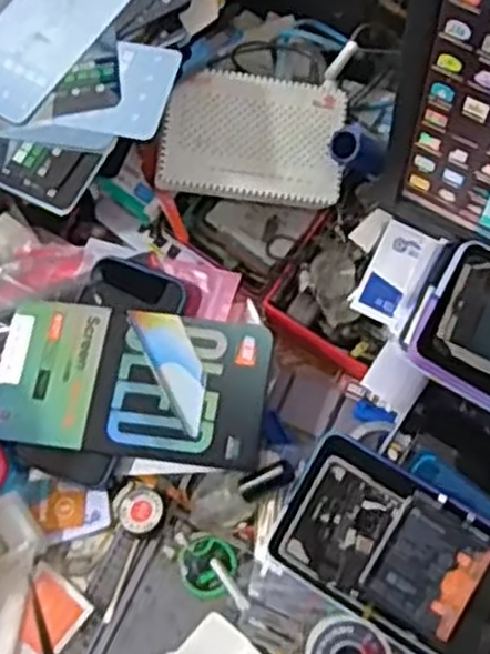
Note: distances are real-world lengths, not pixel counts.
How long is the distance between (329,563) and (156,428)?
147 mm

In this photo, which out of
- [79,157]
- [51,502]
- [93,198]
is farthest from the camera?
[93,198]

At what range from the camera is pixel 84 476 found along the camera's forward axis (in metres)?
0.649

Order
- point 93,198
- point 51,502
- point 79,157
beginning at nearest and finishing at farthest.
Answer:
point 79,157 → point 51,502 → point 93,198

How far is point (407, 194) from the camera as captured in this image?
0.619 meters

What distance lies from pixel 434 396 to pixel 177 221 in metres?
0.240

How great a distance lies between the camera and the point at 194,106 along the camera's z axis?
627 mm

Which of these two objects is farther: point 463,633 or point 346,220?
point 346,220

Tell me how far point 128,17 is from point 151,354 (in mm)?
243

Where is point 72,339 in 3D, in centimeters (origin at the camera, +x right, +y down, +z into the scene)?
(-12.5, 0.7, 63.8)

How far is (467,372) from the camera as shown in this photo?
0.564 metres

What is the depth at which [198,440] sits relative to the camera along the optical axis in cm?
61.0

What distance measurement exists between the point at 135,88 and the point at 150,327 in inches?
6.78

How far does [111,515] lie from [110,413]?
77 millimetres

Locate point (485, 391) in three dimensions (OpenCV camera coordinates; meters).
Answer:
(0.156, 0.041, 0.562)

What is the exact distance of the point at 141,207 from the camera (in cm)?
67.6

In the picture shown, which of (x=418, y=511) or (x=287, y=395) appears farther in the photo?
(x=287, y=395)

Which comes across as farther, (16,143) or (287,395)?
(287,395)

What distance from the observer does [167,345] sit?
630mm

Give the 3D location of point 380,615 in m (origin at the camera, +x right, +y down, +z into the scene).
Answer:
(0.089, 0.184, 0.585)

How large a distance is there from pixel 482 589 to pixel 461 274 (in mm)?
202

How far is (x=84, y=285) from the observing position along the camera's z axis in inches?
26.60

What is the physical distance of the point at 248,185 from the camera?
2.101 ft
